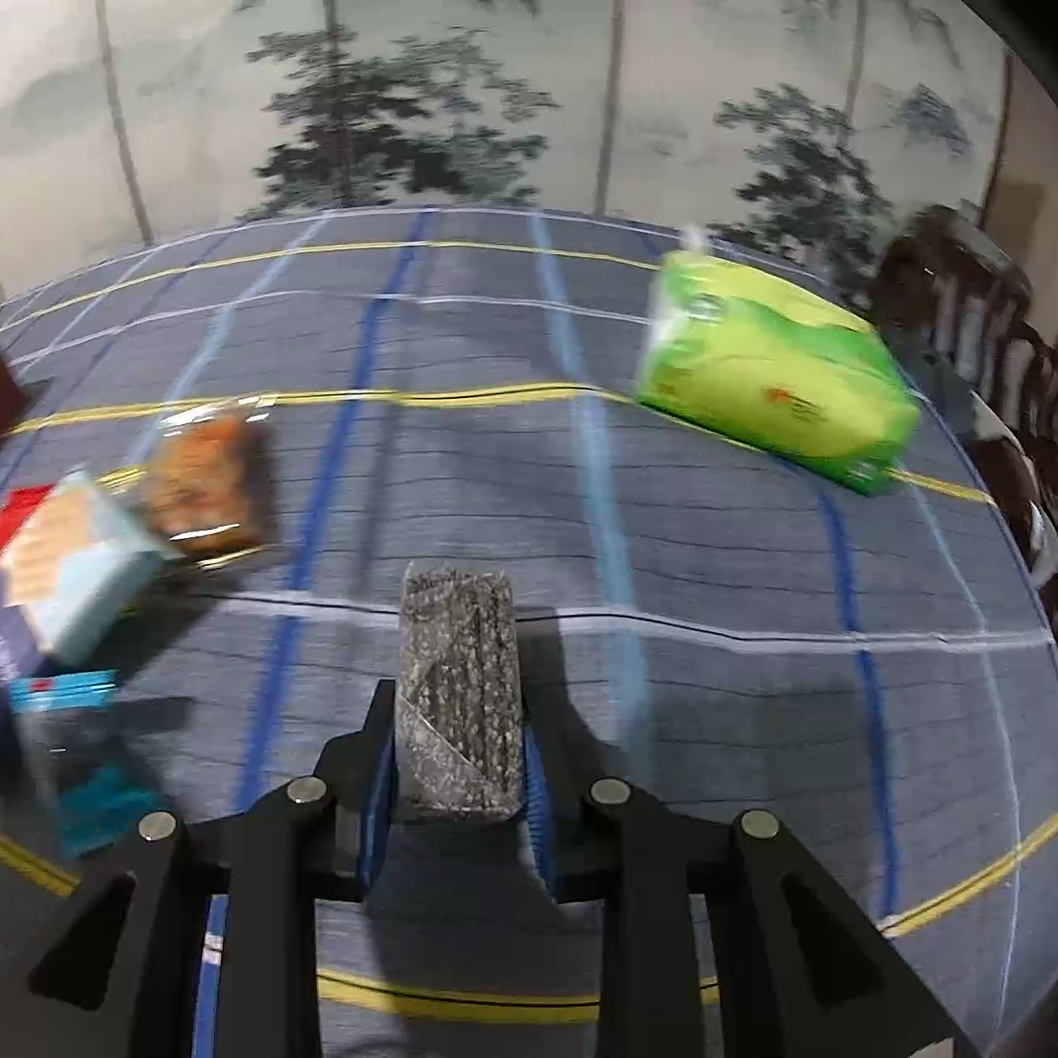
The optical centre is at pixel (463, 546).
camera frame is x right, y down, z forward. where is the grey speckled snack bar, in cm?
[0.1, 2.7, 10.0]
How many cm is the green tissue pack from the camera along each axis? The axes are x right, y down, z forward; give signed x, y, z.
[13.3, -7.5, 16.7]
